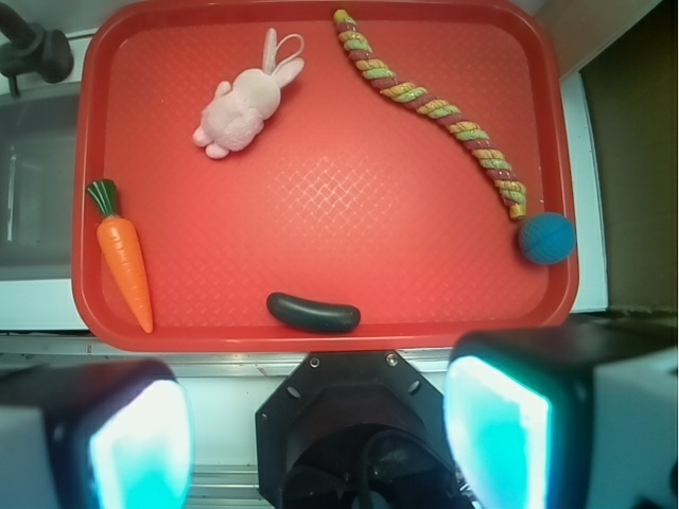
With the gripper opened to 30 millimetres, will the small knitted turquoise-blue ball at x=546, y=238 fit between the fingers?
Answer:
No.
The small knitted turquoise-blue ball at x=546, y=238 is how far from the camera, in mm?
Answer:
257 millimetres.
